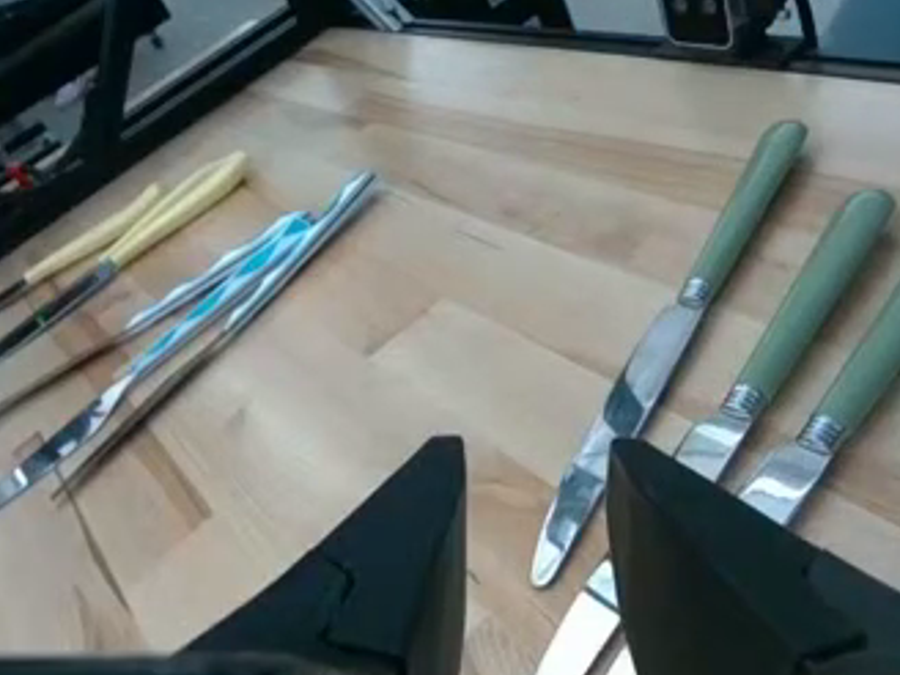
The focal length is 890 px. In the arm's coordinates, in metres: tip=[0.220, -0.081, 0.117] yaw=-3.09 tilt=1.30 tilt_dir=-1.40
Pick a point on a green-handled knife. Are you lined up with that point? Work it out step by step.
Green-handled knife: pixel (648, 374)
Going straight down, the gripper lands: below the image
Gap right in the image ≈ 0.004 m
Gap up in the image ≈ 0.152 m
Image right, in the arm's axes = (cos(yaw), sin(yaw)) = (cos(-3.09), sin(-3.09)) = (-0.999, -0.052)
Image up, in the arm's axes = (-sin(yaw), cos(yaw)) = (0.052, -0.999)
Move = gap right × image right + gap up × image up = 0.004 × (-0.999, -0.052) + 0.152 × (0.052, -0.999) = (0.004, -0.152) m
New position = tip + move = (0.220, -0.081) + (0.004, -0.152) = (0.224, -0.233) m
Length of the move = √(0.004² + (-0.152)²) = 0.152 m
Lined up (within 0.02 m)? 0.152 ≥ 0.02, so no
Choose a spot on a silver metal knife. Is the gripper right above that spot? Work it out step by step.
Silver metal knife: pixel (788, 473)
Going straight down, the gripper lands: below the image
Gap right in the image ≈ 0.034 m
Gap up in the image ≈ 0.098 m
Image right, in the arm's axes = (cos(yaw), sin(yaw)) = (cos(-3.09), sin(-3.09)) = (-0.999, -0.052)
Image up, in the arm's axes = (-sin(yaw), cos(yaw)) = (0.052, -0.999)
Move = gap right × image right + gap up × image up = 0.034 × (-0.999, -0.052) + 0.098 × (0.052, -0.999) = (-0.029, -0.100) m
New position = tip + move = (0.220, -0.081) + (-0.029, -0.100) = (0.191, -0.181) m
Length of the move = √((-0.029)² + (-0.100)²) = 0.104 m
Lined up (within 0.02 m)? 0.104 ≥ 0.02, so no
